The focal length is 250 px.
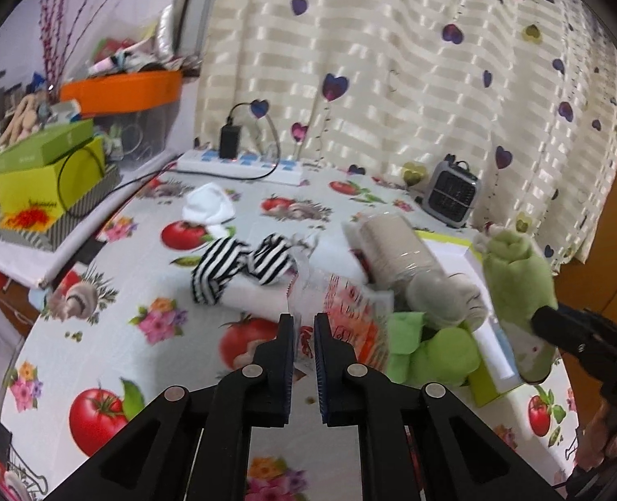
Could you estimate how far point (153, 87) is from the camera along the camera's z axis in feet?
1.108

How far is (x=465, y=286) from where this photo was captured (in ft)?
0.879

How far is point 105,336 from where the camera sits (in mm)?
168

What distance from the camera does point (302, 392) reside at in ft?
0.606

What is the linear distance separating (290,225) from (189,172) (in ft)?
0.836

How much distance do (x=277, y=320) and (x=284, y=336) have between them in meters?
0.138

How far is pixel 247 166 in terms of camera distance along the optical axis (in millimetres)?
455

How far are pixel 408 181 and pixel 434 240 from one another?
29.3 centimetres

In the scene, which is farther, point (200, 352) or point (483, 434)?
point (200, 352)

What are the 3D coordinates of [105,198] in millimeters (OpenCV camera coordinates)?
(-353, -93, 329)

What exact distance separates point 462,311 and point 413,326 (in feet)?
0.213

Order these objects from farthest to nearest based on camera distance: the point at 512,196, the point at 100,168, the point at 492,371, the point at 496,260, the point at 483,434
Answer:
the point at 512,196 → the point at 100,168 → the point at 492,371 → the point at 496,260 → the point at 483,434

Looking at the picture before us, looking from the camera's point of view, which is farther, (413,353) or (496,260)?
(413,353)

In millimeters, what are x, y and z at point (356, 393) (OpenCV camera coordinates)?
(15, 45, 69)

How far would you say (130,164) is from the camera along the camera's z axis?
0.421 m

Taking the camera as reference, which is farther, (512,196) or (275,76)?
(512,196)

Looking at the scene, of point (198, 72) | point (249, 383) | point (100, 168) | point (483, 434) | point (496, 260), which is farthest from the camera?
point (198, 72)

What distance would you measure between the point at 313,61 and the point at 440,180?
37.8cm

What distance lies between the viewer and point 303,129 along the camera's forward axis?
54.3 centimetres

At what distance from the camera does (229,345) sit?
204 mm

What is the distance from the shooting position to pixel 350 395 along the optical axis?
68mm

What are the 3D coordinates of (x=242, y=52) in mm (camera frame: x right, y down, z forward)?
(-136, -422, 401)

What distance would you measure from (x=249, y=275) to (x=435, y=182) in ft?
1.515
